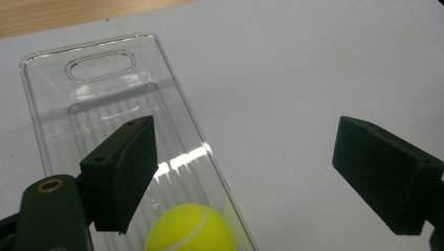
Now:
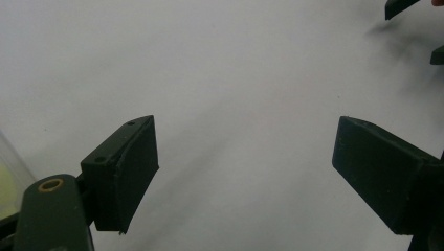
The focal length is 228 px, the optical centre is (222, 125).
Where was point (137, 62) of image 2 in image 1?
[284, 154]
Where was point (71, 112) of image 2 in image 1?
[241, 184]
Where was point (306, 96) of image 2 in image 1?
hidden
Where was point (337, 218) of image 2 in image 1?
out of view
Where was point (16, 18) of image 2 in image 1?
[214, 105]
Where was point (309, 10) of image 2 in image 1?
[415, 131]
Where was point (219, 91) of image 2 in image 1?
[336, 191]
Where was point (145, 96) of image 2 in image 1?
[286, 183]
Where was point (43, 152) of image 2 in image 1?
[223, 209]
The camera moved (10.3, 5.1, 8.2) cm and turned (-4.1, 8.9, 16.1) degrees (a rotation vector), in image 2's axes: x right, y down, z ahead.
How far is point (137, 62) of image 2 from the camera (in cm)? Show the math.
Match in image 1: (284, 154)
Lens distortion: small
Corrected for the turn = (284, 154) rotated by (4.1, -8.9, -16.1) degrees = (251, 124)
Disparity in x = 251 - 137 = 114 px
Pixels from centre = 251 - 222 = 29 px
Depth = (focal length · move right - pixels from centre · move ahead) / disparity = (228 · 10.3 - 29 · 8.2) / 114 = (2348.4 - 237.8) / 114 = 2110.6 / 114 = 18.5 cm
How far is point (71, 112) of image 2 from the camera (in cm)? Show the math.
Match in image 1: (241, 184)
Lens distortion: small
Corrected for the turn = (241, 184) rotated by (4.1, -8.9, -16.1) degrees = (219, 164)
Disparity in x = 219 - 71 = 148 px
Pixels from centre = 219 - 222 = -3 px
Depth = (focal length · move right - pixels from centre · move ahead) / disparity = (228 · 10.3 - (-3) · 8.2) / 148 = (2348.4 - (-24.6)) / 148 = 2373 / 148 = 16.0 cm
